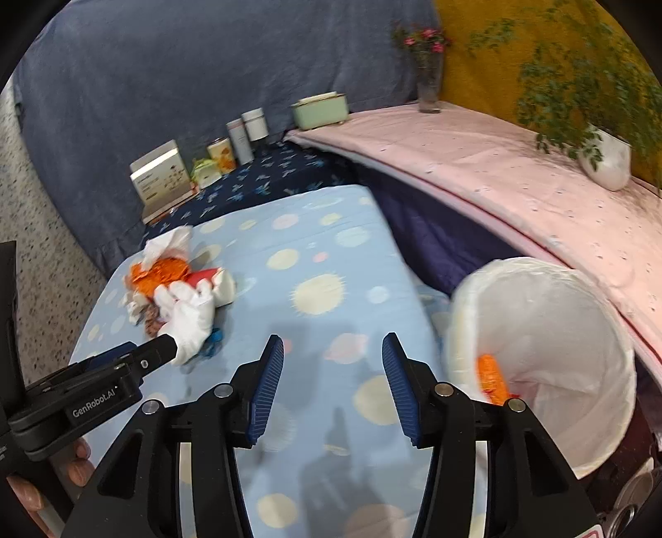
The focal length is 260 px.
By my estimate, pixel (367, 409) is 19.7 centimetres from the camera.
The range from the camera to the bin near (545, 364) is 27.6 centimetres.
The z-distance from the camera to pixel (521, 424) is 5.3 centimetres.
The camera is separated from pixel (278, 265) by 35.8 centimetres.
From where the picture was taken, pixel (188, 184) is about 78.3 centimetres away.
